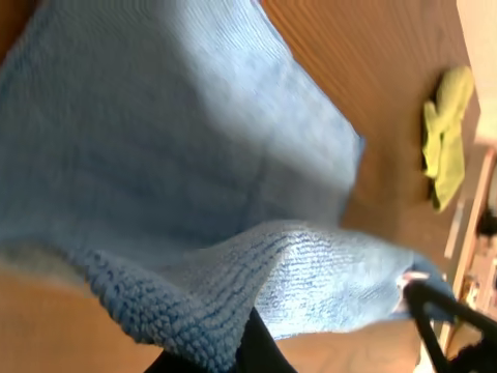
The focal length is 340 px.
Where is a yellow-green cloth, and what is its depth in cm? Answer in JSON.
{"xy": [445, 110], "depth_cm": 48.4}
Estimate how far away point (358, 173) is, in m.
0.361
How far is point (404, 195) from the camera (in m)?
0.491
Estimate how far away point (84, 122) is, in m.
0.145
